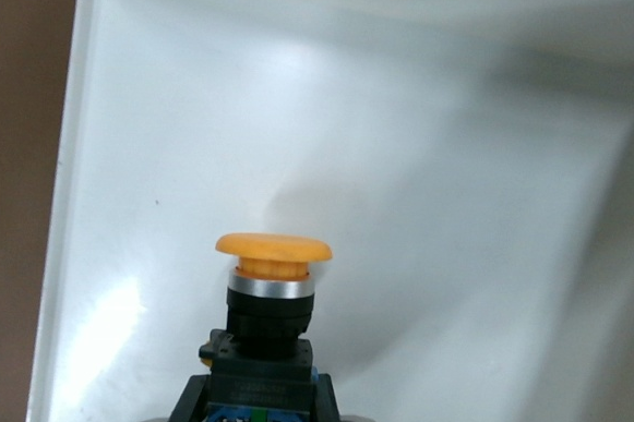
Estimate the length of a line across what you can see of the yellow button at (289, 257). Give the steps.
True span ~ 3.2 cm
Endpoints: (233, 254), (327, 260)
Span in pixels = sqrt((327 - 233)**2 + (260 - 254)**2) = 94 px
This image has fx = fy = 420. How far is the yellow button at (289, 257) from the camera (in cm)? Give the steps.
Depth = focal length * true span / span in pixels = 420 * 3.2 / 94 = 14.3 cm
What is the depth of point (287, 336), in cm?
14.0
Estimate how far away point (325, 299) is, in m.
0.187
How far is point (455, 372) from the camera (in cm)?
19.5
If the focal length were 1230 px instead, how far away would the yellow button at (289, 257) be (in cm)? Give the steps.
Depth = focal length * true span / span in pixels = 1230 * 3.2 / 94 = 41.9 cm
